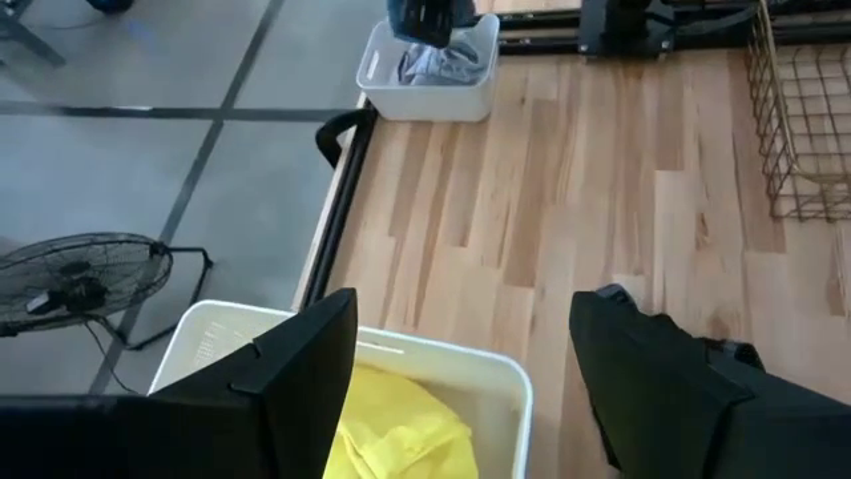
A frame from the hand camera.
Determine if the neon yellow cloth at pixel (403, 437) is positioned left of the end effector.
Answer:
Yes.
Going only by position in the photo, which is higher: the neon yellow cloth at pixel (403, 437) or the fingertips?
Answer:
The fingertips.
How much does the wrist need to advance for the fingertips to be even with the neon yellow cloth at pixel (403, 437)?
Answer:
Around 0.201 meters.
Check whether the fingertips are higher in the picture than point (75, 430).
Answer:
Yes.
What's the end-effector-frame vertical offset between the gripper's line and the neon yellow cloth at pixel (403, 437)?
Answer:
0.235 meters down.
